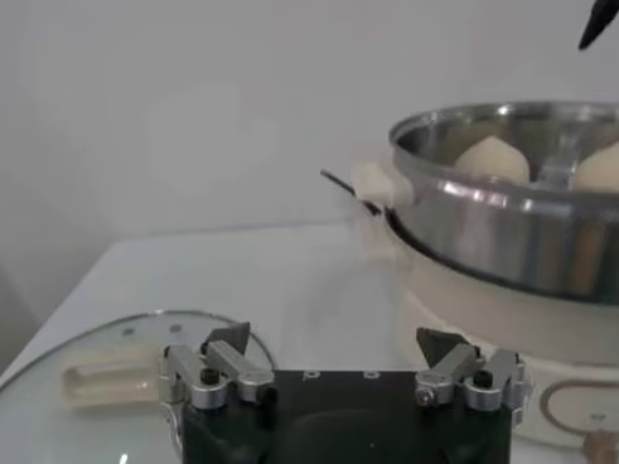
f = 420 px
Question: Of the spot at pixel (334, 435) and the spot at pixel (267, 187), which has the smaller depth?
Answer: spot at pixel (334, 435)

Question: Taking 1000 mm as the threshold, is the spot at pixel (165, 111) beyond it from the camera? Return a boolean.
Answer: false

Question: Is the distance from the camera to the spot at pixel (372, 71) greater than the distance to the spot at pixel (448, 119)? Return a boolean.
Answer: true

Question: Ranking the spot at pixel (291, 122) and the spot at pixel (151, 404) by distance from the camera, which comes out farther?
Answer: spot at pixel (291, 122)

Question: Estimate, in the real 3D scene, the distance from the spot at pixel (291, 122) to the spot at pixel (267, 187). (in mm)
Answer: 109

